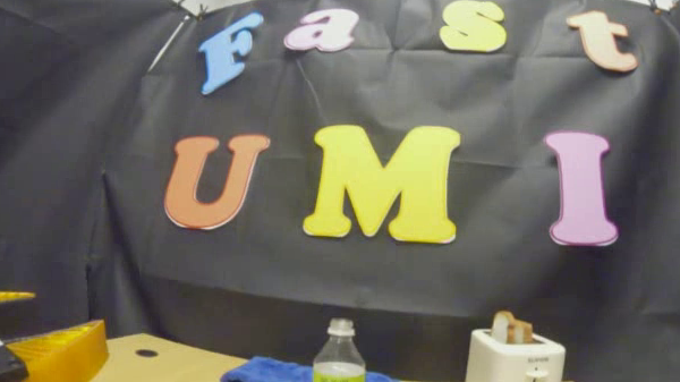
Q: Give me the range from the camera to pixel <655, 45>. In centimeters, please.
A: 72.6 centimeters.
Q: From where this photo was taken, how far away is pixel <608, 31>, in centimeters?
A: 83.1 centimeters.
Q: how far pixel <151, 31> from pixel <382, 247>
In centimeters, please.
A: 152.5 centimeters.
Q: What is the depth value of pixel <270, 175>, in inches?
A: 37.2 inches.
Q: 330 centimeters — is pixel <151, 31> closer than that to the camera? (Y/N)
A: Y.
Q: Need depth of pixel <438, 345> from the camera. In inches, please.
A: 27.2 inches.
